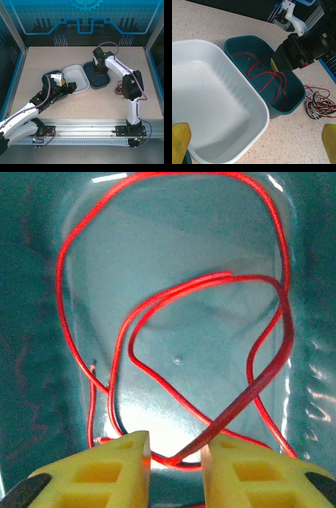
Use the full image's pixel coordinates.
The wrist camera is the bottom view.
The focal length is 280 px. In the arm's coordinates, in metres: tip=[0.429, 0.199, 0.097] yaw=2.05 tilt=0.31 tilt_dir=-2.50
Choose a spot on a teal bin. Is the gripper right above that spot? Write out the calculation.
Teal bin: at (3, 346)
Going straight down, the gripper lands at: (181, 380)
Error right in the image ≈ -0.081 m
Error up in the image ≈ 0.029 m
Image right, in the arm's axes = (cos(yaw), sin(yaw)) = (cos(2.05), sin(2.05)) = (-0.461, 0.887)
Image up, in the arm's axes = (-sin(yaw), cos(yaw)) = (-0.887, -0.461)
Move = error right * image right + error up * image up = -0.081 * (-0.461, 0.887) + 0.029 * (-0.887, -0.461) = (0.012, -0.085) m
New position = tip + move = (0.429, 0.199) + (0.012, -0.085) = (0.441, 0.114) m
Distance to move = sqrt(0.012^2 + (-0.085)^2) = 0.086 m
Lined up (within 0.02 m)? 0.086 >= 0.02, so no
